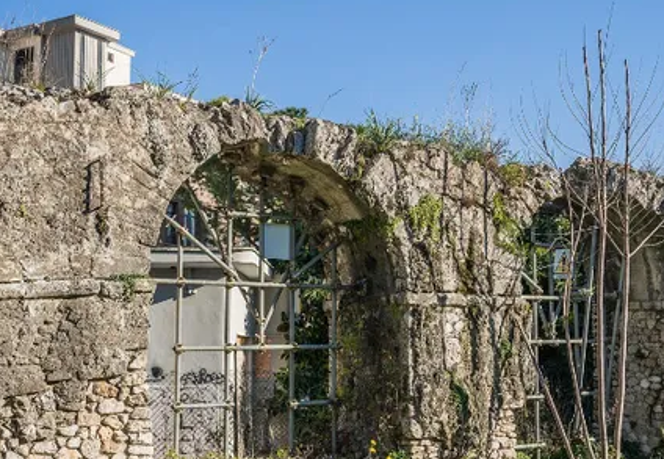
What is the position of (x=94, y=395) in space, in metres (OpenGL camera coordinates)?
(-2.00, -1.41, -8.31)

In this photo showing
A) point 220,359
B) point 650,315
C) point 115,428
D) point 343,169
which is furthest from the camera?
point 220,359

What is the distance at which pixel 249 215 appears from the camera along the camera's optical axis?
1045 cm

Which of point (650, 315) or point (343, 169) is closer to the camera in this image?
point (343, 169)

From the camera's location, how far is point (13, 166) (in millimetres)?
8276

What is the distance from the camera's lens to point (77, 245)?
8425 mm

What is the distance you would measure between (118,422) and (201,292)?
7402 millimetres

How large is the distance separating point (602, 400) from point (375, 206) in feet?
10.2

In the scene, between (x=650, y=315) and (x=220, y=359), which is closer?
(x=650, y=315)

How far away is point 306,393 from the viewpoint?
39.1 ft

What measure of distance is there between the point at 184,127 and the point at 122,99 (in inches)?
23.9

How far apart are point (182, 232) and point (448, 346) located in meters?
3.05

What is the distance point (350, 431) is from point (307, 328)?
6.48 ft

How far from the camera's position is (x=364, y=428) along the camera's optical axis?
1041 cm

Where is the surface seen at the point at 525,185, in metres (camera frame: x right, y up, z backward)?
(2.31, 0.53, -11.25)

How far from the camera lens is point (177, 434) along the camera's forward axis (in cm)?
924

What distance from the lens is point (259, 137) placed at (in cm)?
953

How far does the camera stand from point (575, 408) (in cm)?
1081

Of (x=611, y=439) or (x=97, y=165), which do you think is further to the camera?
(x=611, y=439)

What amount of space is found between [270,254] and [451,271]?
77.9 inches

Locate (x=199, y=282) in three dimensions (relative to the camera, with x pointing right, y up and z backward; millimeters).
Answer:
(-1300, -531, -9629)

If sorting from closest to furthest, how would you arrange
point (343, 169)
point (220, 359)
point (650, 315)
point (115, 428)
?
point (115, 428), point (343, 169), point (650, 315), point (220, 359)

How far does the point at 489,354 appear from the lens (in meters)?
10.4
